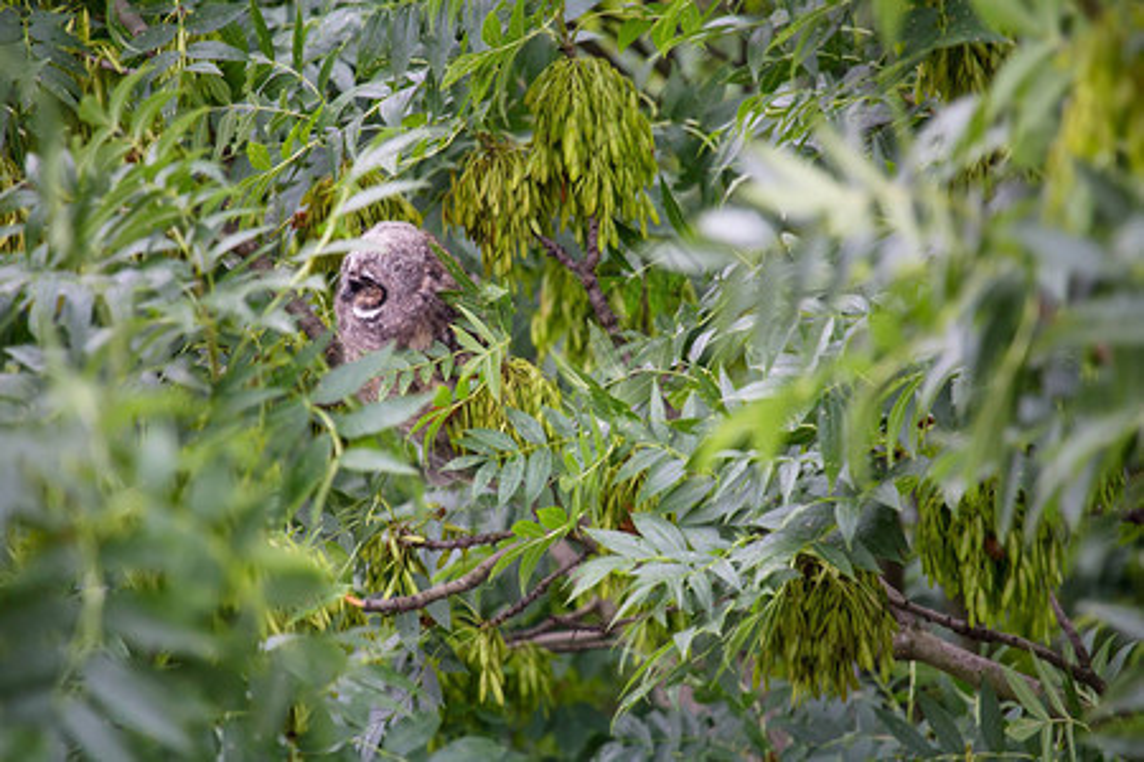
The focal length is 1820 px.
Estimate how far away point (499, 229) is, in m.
1.367
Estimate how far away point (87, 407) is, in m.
0.820
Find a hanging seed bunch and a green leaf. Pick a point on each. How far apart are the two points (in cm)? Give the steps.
Hanging seed bunch: pixel (591, 146), depth ≈ 132.6 cm
Green leaf: pixel (138, 702), depth ≈ 82.8 cm
Difference across the image ≈ 38.2 cm
Depth difference = 132.6 − 82.8 = 49.8 cm
Total distance = √(difference across the image² + depth difference²) = √(38.2² + 49.8²) = 62.8 cm
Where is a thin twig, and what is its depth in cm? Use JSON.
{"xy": [995, 638], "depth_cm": 136.1}
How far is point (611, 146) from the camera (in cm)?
131.7
